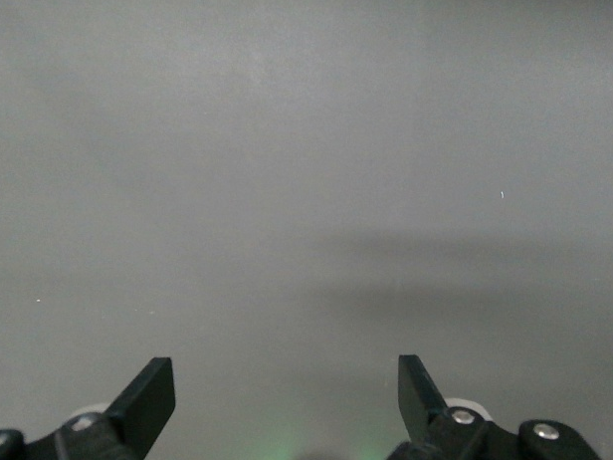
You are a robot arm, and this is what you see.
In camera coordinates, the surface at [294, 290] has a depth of 57.8 centimeters.
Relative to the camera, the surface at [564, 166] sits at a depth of 50.8 centimeters.
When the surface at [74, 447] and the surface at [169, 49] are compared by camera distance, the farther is the surface at [169, 49].
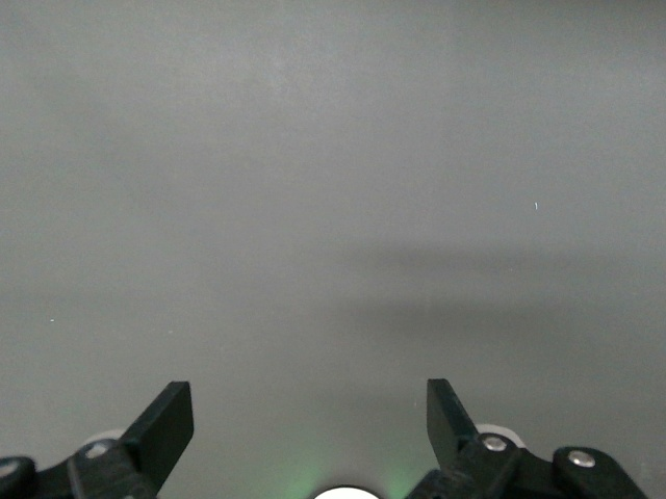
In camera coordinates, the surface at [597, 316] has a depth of 55.8 centimeters.
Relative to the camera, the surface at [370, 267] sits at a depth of 55.9 centimeters.
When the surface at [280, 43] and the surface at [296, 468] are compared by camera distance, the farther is the surface at [296, 468].
